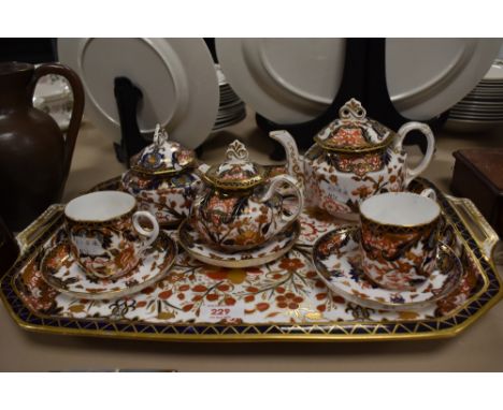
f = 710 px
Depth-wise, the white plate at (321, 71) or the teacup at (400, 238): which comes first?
teacup
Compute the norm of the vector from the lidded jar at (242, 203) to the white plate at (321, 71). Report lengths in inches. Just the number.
9
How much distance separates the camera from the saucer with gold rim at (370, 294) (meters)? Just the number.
0.53
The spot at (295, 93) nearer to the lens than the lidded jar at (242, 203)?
no
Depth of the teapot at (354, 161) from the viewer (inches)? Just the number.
24
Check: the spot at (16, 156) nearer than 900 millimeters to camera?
yes
